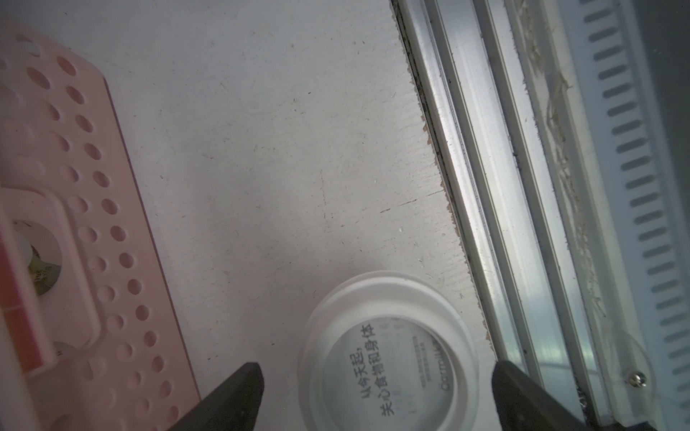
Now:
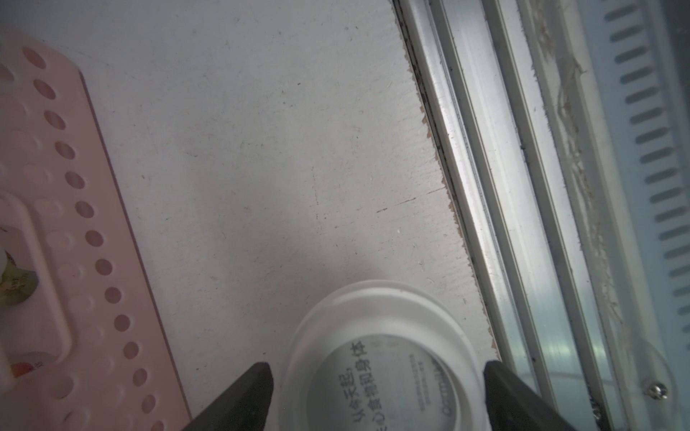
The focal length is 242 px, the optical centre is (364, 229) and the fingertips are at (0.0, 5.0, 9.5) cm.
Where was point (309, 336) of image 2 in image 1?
[323, 320]
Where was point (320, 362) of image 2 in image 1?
[333, 343]
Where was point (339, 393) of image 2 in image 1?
[349, 371]
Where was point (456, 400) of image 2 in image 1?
[454, 376]
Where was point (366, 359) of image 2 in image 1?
[375, 340]
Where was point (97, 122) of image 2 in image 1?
[119, 125]
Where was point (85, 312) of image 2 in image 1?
[111, 301]
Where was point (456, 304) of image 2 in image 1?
[454, 299]
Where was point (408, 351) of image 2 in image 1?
[411, 333]
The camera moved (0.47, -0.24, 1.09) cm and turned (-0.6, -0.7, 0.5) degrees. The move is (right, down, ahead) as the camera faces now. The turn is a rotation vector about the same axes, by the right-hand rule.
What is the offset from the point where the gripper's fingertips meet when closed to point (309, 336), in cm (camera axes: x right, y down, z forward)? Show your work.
Match in image 1: (323, 320)
Lens distortion: small
Corrected for the turn = (323, 320) rotated by (0.6, 0.7, -0.5) degrees = (327, 317)
Parallax in y = 317 − 336 = -19 px
Pixels from centre = 317 − 229 = 88 px
Depth = (focal length × move down − pixels from centre × move ahead) ÷ parallax = (242 × (-0.24) − 88 × 1.09) ÷ (-19) = (-58.08 − 95.92) ÷ (-19) = -154 ÷ (-19) = 8.1 cm
Right of the camera ≈ -1.9 cm
Down from the camera ≈ 3.4 cm
From the fingertips = (right, down, depth) − fingertips = (-1.9, 3.4, 8.1) − (0.0, 5.0, 9.5) = (-1.9, -1.6, -1.4) cm
Would closing now pinch that exact spot? no
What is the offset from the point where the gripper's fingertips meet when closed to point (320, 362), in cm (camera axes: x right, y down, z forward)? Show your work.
Match in image 1: (333, 343)
Lens distortion: small
Corrected for the turn = (333, 343) rotated by (0.6, 0.7, -0.5) degrees = (337, 340)
Parallax in y = 340 − 362 = -22 px
Pixels from centre = 340 − 229 = 111 px
Depth = (focal length × move down − pixels from centre × move ahead) ÷ parallax = (242 × (-0.24) − 111 × 1.09) ÷ (-22) = (-58.08 − 120.99) ÷ (-22) = -179.07 ÷ (-22) = 8.1 cm
Right of the camera ≈ -1.5 cm
Down from the camera ≈ 4.2 cm
From the fingertips = (right, down, depth) − fingertips = (-1.5, 4.2, 8.1) − (0.0, 5.0, 9.5) = (-1.5, -0.8, -1.4) cm
Would closing now pinch that exact spot? maybe
